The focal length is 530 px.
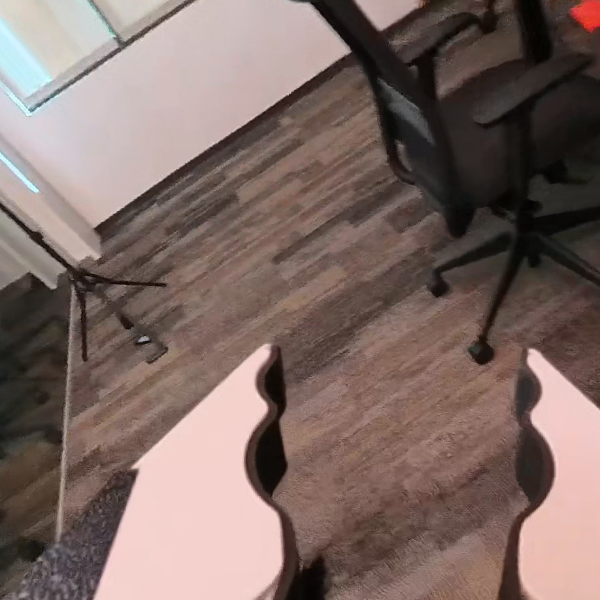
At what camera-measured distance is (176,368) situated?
240.3cm

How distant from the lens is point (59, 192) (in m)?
4.069

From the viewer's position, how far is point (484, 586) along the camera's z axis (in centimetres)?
101.0

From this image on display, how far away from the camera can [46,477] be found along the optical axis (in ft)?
7.565

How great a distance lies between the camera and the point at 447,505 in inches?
47.54

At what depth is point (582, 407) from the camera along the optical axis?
0.096 metres
